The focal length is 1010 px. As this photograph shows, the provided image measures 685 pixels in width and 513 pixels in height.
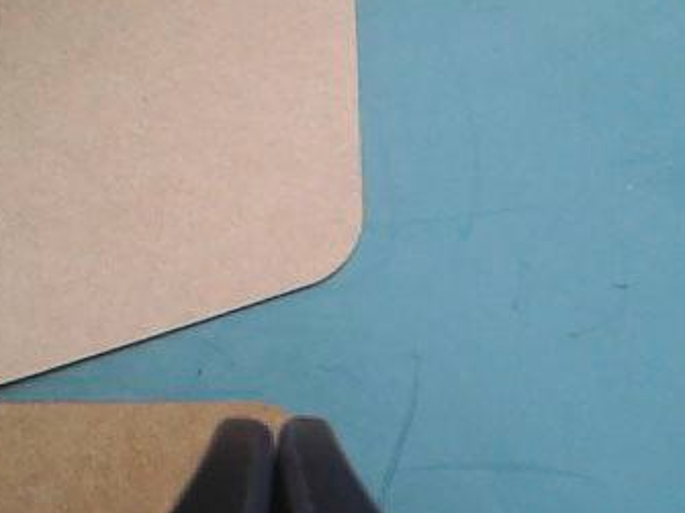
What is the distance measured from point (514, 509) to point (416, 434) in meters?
0.029

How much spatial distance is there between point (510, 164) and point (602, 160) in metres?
0.025

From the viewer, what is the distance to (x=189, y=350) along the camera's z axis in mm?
253

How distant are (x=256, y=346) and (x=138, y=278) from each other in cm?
3.5

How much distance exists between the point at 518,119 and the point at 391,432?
0.300 feet

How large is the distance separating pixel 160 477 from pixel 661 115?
0.539 ft

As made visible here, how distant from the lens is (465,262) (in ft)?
0.874

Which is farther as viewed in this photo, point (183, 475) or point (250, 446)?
point (183, 475)

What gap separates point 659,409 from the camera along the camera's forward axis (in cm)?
26.3

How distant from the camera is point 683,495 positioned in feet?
0.850

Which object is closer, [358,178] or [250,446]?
[250,446]

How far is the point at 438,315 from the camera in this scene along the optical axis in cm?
26.2

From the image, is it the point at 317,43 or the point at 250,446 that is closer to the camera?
the point at 250,446

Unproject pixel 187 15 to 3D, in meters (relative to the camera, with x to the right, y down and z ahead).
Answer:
(-0.043, -0.067, 0.274)

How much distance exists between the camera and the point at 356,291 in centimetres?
26.1

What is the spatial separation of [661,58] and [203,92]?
12.7 centimetres

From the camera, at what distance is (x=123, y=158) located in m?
0.263

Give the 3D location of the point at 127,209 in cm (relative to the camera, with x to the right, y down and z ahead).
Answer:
(-5.6, -1.2, 25.9)

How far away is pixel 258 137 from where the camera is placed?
26.8cm

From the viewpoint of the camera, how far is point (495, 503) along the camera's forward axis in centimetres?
25.3

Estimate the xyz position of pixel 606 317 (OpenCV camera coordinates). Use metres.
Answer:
(0.067, 0.016, 0.267)
